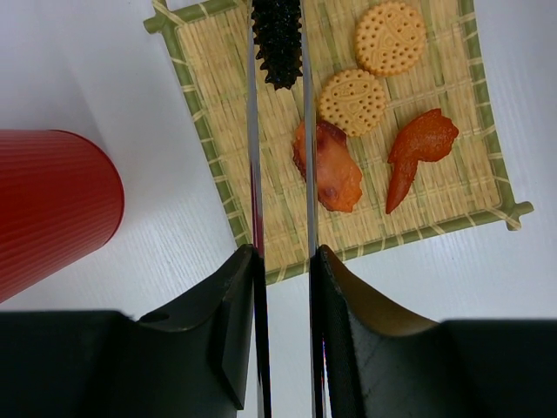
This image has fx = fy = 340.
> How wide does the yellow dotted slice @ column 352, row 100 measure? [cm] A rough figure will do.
4
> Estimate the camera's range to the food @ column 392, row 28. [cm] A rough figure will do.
23
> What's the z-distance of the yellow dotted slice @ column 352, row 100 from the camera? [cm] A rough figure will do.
24
